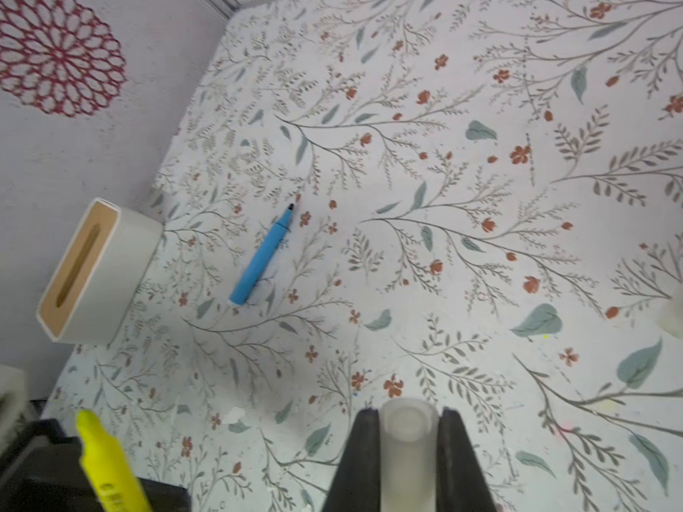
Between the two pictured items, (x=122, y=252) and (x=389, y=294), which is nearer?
(x=389, y=294)

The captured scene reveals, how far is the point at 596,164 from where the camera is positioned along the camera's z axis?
23.5cm

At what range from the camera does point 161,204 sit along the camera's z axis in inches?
25.51

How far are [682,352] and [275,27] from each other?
640 millimetres

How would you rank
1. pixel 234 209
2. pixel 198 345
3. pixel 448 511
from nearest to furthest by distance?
1. pixel 448 511
2. pixel 198 345
3. pixel 234 209

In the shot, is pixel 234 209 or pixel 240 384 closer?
pixel 240 384

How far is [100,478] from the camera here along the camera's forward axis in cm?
21.1

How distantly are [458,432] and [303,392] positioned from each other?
0.290 m

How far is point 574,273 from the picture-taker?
229 mm

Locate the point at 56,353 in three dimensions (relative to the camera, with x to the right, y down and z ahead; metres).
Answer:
(-0.461, 0.146, 0.736)

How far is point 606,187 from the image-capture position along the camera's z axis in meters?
0.227

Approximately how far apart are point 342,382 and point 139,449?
0.292m

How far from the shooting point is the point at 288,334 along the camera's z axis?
1.275 feet

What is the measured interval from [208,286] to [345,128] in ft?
0.816

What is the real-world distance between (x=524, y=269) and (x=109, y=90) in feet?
2.386

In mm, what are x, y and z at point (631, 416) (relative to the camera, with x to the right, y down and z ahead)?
(167, 87, 194)

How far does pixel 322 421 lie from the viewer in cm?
33.5

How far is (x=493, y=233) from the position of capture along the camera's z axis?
274mm

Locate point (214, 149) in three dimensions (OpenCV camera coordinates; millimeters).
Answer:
(-184, -154, 593)

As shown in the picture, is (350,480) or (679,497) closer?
(350,480)

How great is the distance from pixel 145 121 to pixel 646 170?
2.550ft

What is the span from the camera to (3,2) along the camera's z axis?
583mm

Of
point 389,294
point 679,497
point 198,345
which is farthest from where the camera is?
point 198,345
